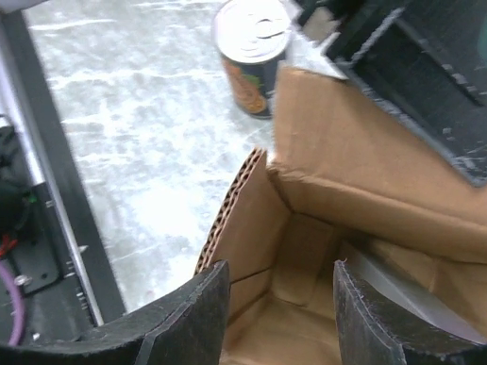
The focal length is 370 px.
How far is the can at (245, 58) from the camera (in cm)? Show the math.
Physical size ≈ 5.7 cm
Edge pixels: (222, 58), (284, 58)
Size in the image = 284 - 222 = 62 px
Distance = focal length · physical size / size in the image = 370 · 5.7 / 62 = 34.0 cm
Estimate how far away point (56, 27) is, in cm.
47.3
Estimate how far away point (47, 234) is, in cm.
41.2
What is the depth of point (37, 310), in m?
0.397
